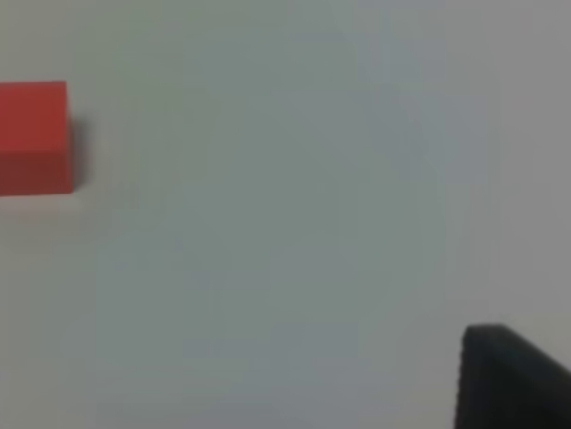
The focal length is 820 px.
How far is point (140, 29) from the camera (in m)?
0.475
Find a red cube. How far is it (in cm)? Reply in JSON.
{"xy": [23, 140], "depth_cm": 38.1}
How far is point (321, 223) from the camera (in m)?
0.397
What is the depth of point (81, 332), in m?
0.364
